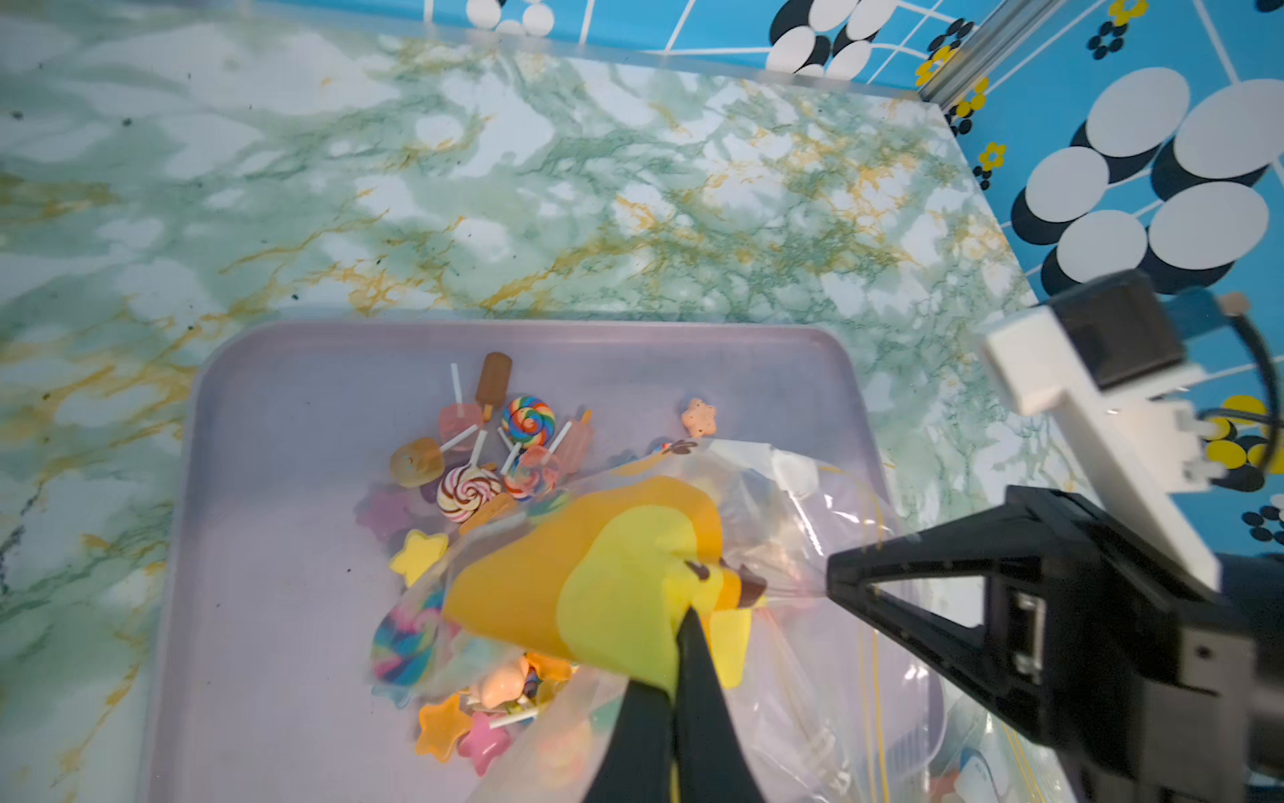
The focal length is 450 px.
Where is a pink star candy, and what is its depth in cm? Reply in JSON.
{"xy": [385, 511], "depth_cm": 21.4}
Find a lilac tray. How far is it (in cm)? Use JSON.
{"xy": [269, 723], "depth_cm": 17.7}
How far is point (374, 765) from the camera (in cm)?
18.6
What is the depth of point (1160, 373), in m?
0.140
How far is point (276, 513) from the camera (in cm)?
19.8
